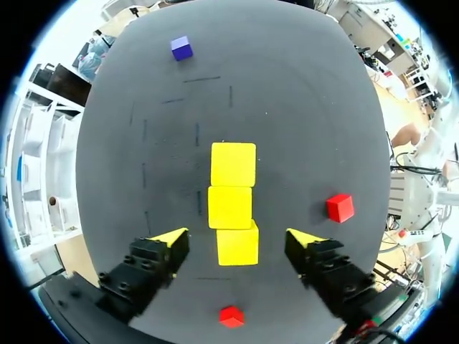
(1) If the frame were rotated by one half-turn, where would the yellow cube at (233, 159) sit relative to the red cube at (340, 206), left or right?
(A) right
(B) left
Solution: (A)
(2) In a horizontally flipped copy of this photo, which side would the red cube at (340, 206) be on compared with the yellow cube at (233, 159), left or right?
(A) left
(B) right
Solution: (A)
